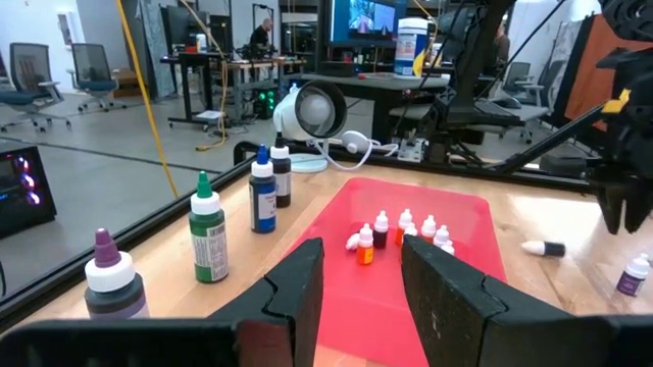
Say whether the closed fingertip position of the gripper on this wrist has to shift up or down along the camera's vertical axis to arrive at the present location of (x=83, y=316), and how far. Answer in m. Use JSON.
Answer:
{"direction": "down", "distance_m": 0.099}

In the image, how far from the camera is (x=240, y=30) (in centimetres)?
398.9

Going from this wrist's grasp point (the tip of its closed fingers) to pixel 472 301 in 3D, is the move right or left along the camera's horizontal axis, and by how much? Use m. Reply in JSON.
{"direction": "right", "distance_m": 0.017}

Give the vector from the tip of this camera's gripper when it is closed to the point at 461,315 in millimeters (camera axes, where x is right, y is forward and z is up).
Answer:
(17, -43, -7)

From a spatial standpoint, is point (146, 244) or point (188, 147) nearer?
point (146, 244)

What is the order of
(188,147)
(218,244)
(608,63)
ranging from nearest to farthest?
(218,244), (608,63), (188,147)

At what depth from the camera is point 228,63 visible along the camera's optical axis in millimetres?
3229

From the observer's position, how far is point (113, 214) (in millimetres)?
2090

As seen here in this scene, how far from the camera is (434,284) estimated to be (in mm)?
79

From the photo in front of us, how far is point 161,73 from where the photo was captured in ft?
13.486

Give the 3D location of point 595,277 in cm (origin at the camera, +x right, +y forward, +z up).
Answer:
(31.6, 38.8, -10.7)

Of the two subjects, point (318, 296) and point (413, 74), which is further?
point (413, 74)

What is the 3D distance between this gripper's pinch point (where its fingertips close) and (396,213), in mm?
366

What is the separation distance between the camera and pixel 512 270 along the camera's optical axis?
0.394 metres

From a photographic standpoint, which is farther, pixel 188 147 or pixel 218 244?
pixel 188 147

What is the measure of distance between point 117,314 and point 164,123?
4.324m

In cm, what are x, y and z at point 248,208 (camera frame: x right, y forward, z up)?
(-12.6, 51.4, -3.2)

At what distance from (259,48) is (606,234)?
3661 millimetres

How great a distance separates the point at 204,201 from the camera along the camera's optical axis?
12.46 inches

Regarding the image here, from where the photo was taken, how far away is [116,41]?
4355 millimetres

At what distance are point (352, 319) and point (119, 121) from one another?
16.275ft

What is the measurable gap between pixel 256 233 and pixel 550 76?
377.6cm

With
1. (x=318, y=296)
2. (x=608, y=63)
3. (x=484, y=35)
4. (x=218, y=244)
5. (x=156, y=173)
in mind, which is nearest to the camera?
(x=318, y=296)

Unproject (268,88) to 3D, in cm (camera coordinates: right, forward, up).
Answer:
(-72.9, 397.5, 120.0)

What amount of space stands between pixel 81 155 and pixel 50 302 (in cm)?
349.1

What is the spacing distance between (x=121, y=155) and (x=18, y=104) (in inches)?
53.55

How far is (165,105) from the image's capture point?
14.163 feet
